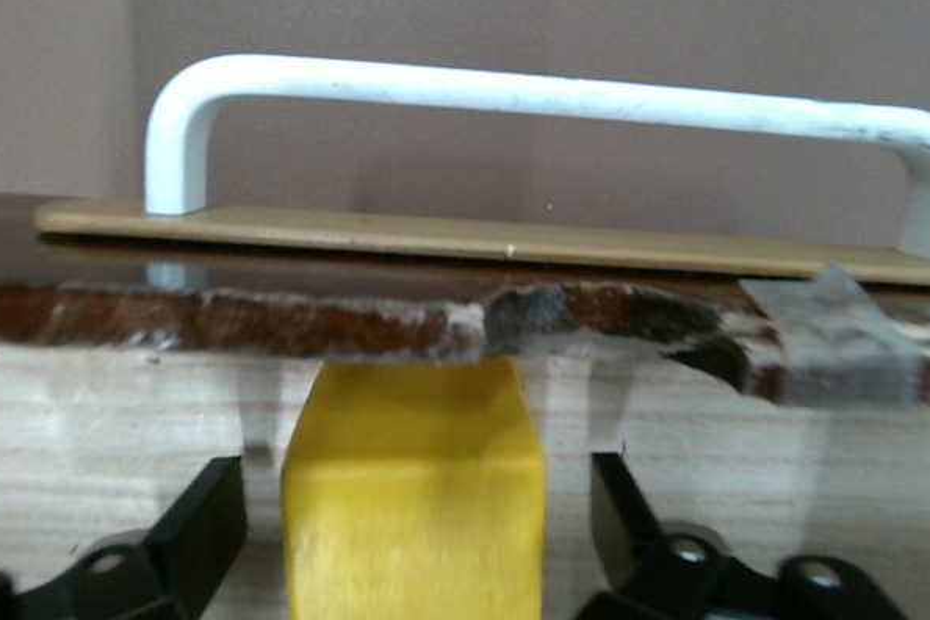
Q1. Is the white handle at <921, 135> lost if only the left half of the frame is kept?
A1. Yes

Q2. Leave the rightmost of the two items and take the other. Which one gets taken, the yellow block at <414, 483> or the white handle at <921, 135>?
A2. The yellow block

